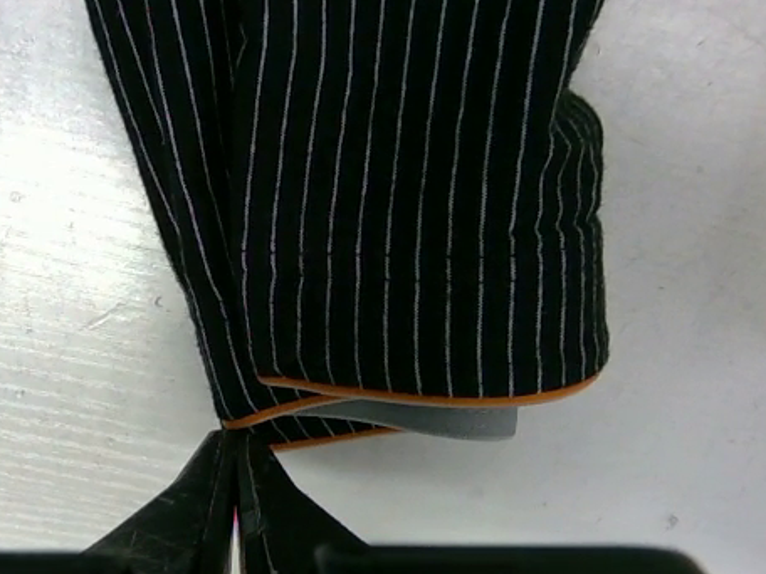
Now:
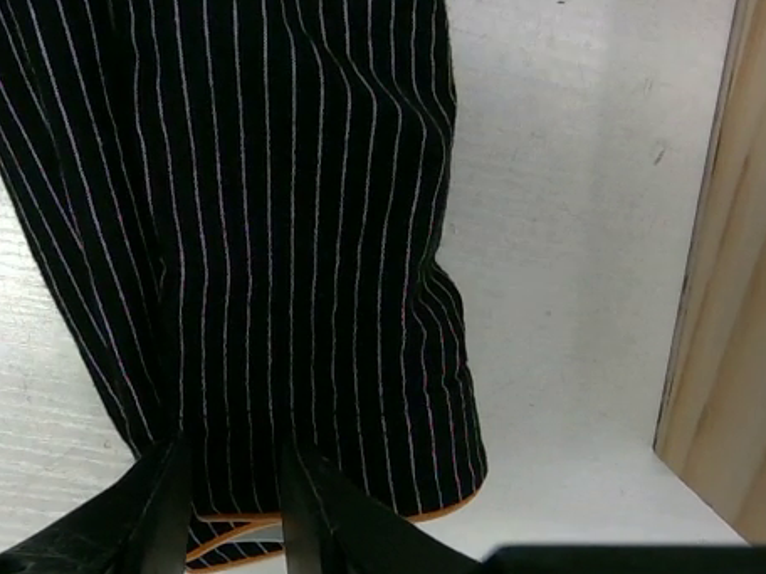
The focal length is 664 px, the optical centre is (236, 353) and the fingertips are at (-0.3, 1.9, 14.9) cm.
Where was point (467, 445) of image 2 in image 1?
[594, 311]
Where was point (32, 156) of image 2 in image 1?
out of view
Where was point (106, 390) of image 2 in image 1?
[162, 206]
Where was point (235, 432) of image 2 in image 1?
[309, 279]
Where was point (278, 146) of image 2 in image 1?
out of view
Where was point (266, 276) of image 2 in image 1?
[371, 72]
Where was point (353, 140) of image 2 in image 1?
out of view
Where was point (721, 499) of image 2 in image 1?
out of view
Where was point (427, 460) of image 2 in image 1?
[555, 320]
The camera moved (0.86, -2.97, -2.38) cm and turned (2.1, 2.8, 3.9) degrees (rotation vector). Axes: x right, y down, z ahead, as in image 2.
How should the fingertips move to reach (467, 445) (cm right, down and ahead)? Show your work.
In image 1: (594, 311)
Lens distortion: small
Corrected for the turn = (594, 311) rotated by (-2.1, -2.8, -3.9) degrees = (550, 314)
Shift in y = 314 − 445 = -131 px
Pixels from centre = 314 − 353 = -39 px
Depth = (focal length × move down − pixels from centre × move ahead) / shift = (664 × (-2.97) − (-39) × (-2.38)) / (-131) = (-1972.08 − 92.82) / (-131) = -2064.9 / (-131) = 15.8 cm
Right of the camera = (x − centre x) × depth / focal length = (467 − 236) × 15.8 / 664 = 5.5 cm
Down from the camera = (y − centre y) × depth / focal length = (445 − 353) × 15.8 / 664 = 2.2 cm
Offset = (right, down, depth) − fingertips = (5.5, 2.2, 15.8) − (-0.3, 1.9, 14.9) = (5.8, 0.3, 0.9) cm
Would the fingertips close on that exact spot? no
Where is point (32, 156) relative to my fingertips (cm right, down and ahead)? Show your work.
In image 1: out of view, so can't triangulate
Depth ≈ 14.0 cm
Right of the camera = (x − centre x) × depth / focal length = (32 − 236) × 14.0 / 664 = -4.3 cm
Down from the camera = (y − centre y) × depth / focal length = (156 − 353) × 14.0 / 664 = -4.2 cm
Offset = (right, down, depth) − fingertips = (-4.3, -4.2, 14.0) − (-0.3, 1.9, 14.9) = (-4.0, -6.1, -0.9) cm
Would the fingertips close on that exact spot? no
